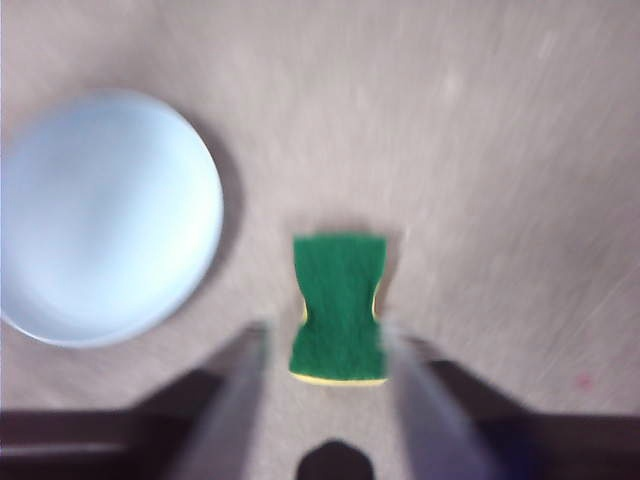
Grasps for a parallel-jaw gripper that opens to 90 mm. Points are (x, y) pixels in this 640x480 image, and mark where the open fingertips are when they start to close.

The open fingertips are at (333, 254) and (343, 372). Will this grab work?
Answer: No

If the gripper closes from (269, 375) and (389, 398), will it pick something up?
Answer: No

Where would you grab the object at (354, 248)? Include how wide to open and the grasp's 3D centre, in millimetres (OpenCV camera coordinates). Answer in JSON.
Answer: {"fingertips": [[289, 307], [390, 314]], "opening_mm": 75, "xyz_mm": [8, 53, 334]}

